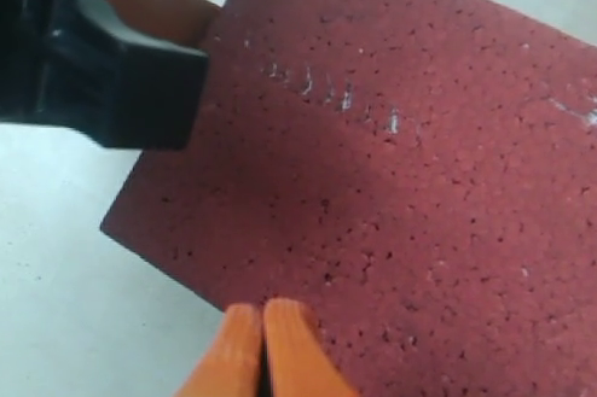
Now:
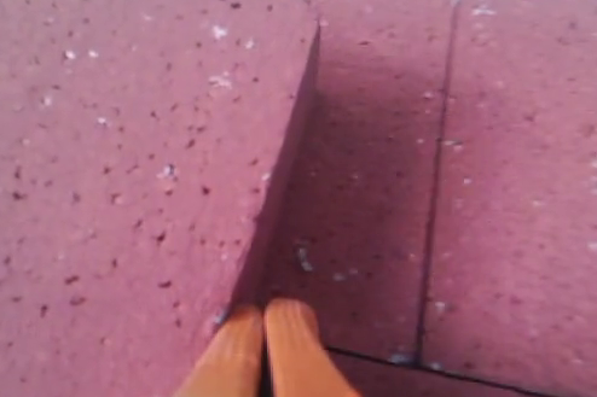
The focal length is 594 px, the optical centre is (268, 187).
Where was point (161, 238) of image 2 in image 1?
out of view
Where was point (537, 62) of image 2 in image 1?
out of view
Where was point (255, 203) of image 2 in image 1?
out of view
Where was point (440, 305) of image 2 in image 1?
out of view
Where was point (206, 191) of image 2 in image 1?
out of view
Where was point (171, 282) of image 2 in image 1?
out of view
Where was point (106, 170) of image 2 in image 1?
out of view
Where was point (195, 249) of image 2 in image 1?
out of view
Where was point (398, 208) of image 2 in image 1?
out of view
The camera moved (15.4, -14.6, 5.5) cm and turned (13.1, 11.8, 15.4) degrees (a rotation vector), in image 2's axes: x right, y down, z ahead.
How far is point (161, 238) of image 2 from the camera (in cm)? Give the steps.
Match in image 1: out of view, so can't triangulate
Estimated depth ≈ 12.1 cm
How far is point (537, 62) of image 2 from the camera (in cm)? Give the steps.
Match in image 1: out of view, so can't triangulate
Estimated depth ≈ 17.2 cm
